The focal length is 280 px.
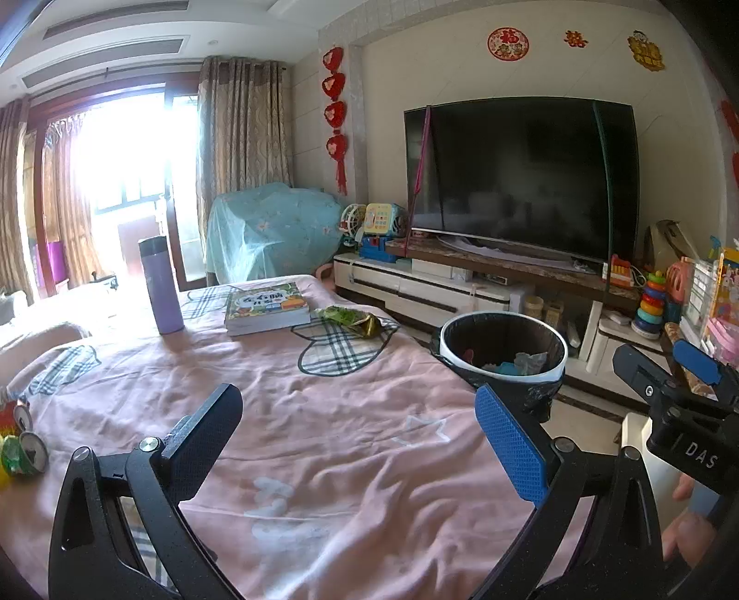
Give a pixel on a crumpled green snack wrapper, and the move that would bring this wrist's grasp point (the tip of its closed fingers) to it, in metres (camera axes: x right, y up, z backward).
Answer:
(353, 318), offset (-0.003, 0.009, -0.346)

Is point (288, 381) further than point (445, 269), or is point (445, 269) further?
point (445, 269)

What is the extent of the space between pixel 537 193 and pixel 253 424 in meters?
1.324

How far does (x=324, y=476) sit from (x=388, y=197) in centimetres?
187.4

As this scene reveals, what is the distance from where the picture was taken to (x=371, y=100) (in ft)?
5.489

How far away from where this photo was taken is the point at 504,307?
1077mm

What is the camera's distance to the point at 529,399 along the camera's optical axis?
27.8 cm

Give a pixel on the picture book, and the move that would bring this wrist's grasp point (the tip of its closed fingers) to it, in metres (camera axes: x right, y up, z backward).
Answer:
(267,307), offset (-0.168, 0.026, -0.396)

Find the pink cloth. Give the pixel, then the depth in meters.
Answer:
[324,462], 0.233 meters

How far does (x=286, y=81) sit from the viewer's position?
220.3cm

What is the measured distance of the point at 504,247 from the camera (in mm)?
1223

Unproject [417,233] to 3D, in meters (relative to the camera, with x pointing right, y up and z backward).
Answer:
(0.369, 0.417, -1.640)

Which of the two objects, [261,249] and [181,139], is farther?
[181,139]

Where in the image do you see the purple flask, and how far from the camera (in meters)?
(161, 285), 0.465 meters

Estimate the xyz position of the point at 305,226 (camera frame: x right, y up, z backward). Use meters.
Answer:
(-0.333, 0.505, -1.824)

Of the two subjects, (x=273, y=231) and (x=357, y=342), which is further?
(x=273, y=231)

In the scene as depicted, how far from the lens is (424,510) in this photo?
0.178m

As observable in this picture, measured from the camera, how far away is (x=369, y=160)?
1.880 meters

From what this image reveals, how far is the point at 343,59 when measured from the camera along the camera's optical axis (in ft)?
5.184

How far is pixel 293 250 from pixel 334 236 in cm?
30.0

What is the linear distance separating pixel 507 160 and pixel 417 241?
660 mm
